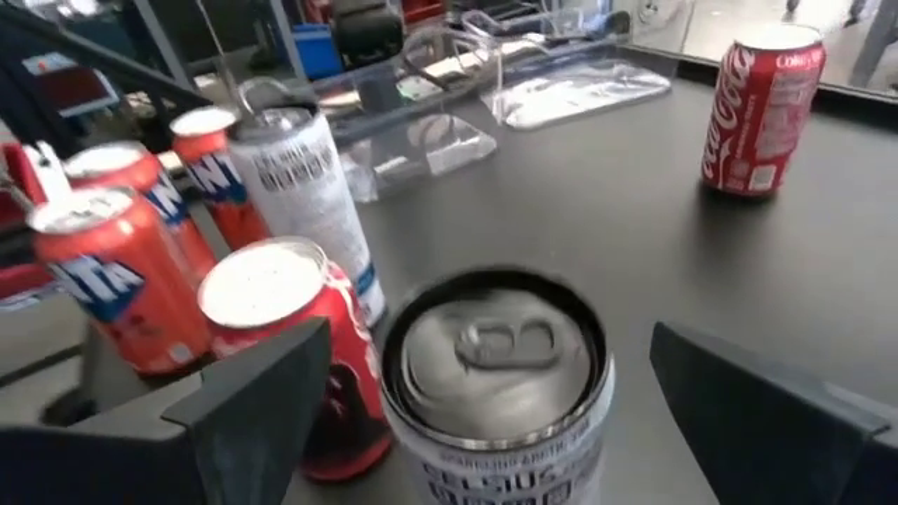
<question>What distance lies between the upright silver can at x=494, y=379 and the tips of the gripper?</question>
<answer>0.012 m</answer>
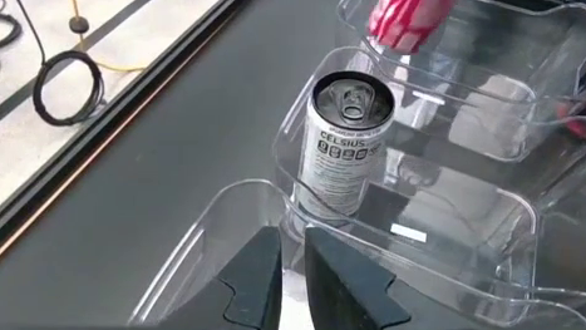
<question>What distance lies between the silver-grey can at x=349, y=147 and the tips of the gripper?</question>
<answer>0.164 m</answer>
